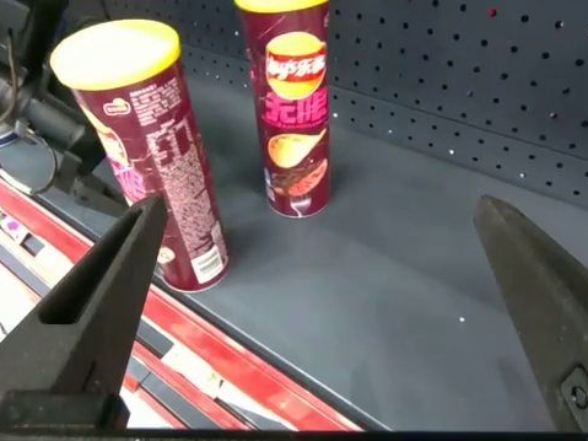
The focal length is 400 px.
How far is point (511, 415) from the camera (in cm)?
26.8
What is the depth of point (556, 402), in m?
0.09
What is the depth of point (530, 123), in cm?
37.3
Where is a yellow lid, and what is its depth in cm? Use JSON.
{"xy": [113, 54], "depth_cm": 20.3}
